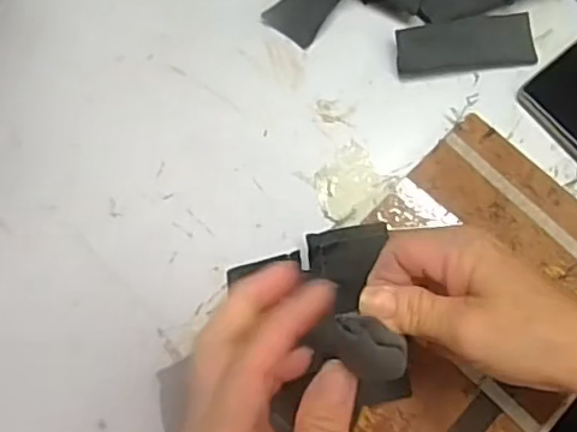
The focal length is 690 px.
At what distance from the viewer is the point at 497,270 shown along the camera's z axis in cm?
28.4

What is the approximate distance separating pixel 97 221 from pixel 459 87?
27.6 cm

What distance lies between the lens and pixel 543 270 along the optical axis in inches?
17.09

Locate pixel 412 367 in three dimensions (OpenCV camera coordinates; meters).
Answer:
(0.082, 0.098, 0.441)

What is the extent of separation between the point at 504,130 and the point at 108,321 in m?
0.304

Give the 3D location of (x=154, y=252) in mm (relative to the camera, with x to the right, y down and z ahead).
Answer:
(-88, 24, 516)

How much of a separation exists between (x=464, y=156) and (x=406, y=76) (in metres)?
0.081

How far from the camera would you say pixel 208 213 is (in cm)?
51.3

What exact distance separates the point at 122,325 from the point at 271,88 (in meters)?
0.196

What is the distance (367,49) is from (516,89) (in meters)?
0.117

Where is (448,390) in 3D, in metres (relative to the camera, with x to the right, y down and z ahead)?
(0.103, 0.111, 0.431)

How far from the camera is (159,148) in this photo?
1.759 feet

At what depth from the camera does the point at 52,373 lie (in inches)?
20.10

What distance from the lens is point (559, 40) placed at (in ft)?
1.563

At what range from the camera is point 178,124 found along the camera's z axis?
1.766ft

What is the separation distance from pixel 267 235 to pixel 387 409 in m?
0.146

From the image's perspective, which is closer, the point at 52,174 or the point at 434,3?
the point at 434,3

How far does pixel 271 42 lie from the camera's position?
21.06 inches

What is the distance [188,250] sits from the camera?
1.676 feet
